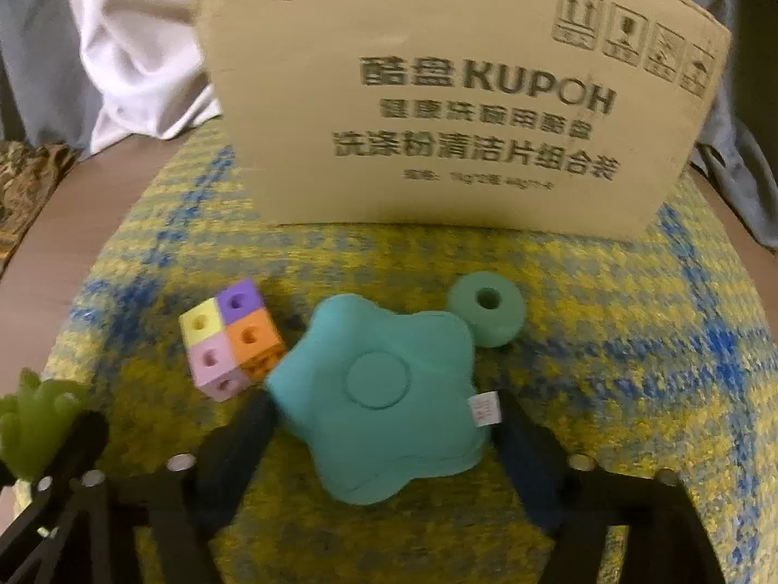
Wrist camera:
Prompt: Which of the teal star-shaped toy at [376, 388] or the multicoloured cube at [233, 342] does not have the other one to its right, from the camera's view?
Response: The teal star-shaped toy.

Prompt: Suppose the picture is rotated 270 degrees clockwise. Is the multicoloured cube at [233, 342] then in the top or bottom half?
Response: Bottom.

